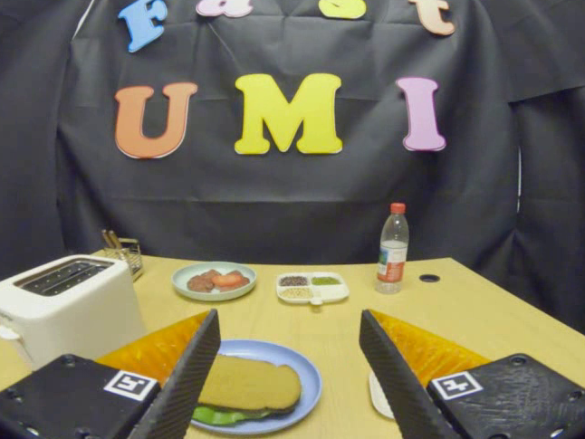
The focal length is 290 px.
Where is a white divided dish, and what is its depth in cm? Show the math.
Location: (311, 287)
Endpoints: (275, 288), (348, 288)
Apparent size = 348 − 275 = 73 px
Physical size ≈ 16.8 cm
Distance from the camera = focal length × physical size / apparent size = 290 × 16.8 / 73 = 66.7 cm
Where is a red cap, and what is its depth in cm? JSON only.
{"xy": [397, 209], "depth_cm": 60.5}
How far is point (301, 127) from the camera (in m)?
0.96
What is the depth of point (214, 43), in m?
0.93
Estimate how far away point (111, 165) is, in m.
0.91
